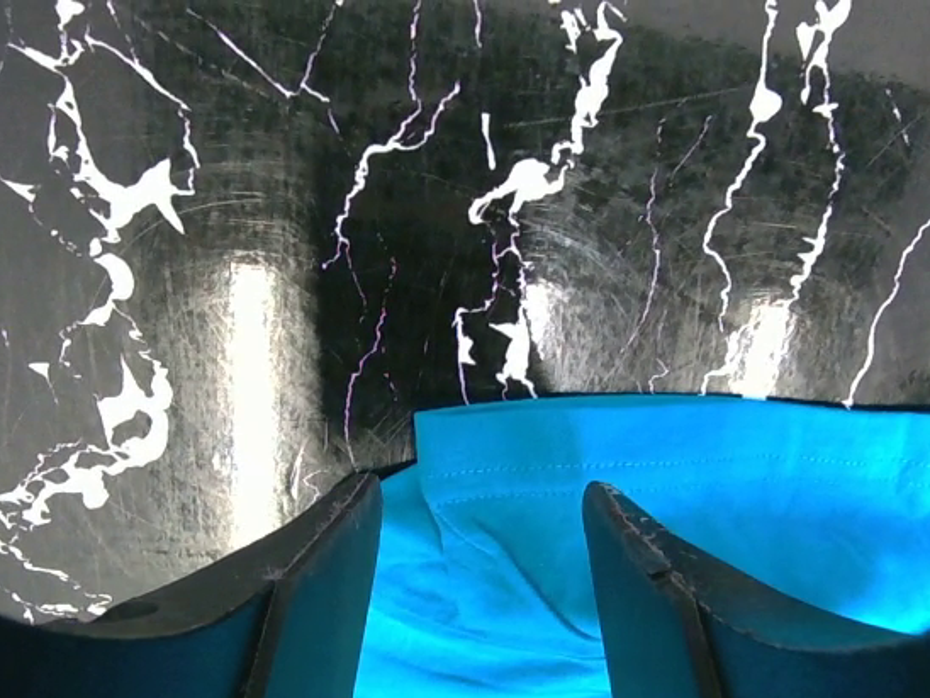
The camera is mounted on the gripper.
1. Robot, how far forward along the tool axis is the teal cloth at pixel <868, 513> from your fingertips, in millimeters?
20 mm.
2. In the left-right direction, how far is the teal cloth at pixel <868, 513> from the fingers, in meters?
Right by 0.111 m.
